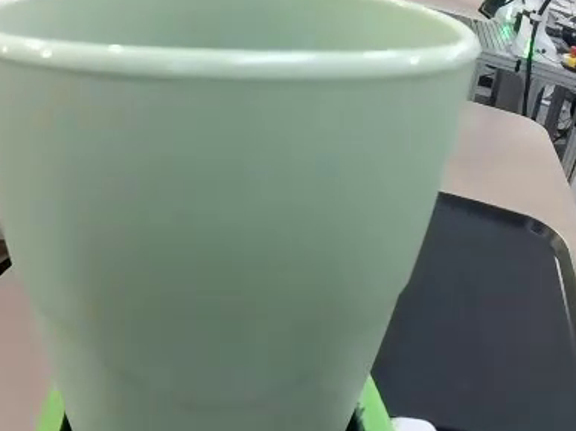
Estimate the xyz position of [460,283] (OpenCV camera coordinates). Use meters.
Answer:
(0.182, 0.070, 0.545)

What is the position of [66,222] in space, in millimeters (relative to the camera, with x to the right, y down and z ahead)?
(-28, 1, 64)

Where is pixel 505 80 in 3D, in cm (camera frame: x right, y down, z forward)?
(76.4, -45.8, 174.0)

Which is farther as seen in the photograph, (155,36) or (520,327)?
(520,327)

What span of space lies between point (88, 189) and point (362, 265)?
38 millimetres

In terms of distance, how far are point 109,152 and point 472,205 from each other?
663 millimetres

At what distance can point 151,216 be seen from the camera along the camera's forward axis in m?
0.063

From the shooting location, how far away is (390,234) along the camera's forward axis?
0.245 ft

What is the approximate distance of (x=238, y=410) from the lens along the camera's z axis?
3.23 inches

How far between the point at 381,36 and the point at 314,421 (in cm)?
7.3

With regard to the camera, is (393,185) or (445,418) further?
(445,418)

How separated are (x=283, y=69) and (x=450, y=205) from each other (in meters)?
0.646

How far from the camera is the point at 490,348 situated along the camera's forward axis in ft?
1.543

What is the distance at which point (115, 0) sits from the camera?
0.326 feet

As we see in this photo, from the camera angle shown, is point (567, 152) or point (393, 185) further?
point (567, 152)

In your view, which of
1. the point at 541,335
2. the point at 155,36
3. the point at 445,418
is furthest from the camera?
the point at 541,335

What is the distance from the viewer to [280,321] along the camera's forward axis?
74mm

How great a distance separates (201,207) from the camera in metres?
0.062

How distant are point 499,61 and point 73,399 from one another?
1.858m

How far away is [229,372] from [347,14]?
0.242 feet

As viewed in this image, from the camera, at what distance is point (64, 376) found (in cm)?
8.6

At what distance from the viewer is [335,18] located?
0.353 feet

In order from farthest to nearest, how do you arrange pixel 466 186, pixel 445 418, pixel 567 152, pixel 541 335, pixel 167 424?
pixel 567 152 > pixel 466 186 > pixel 541 335 > pixel 445 418 > pixel 167 424
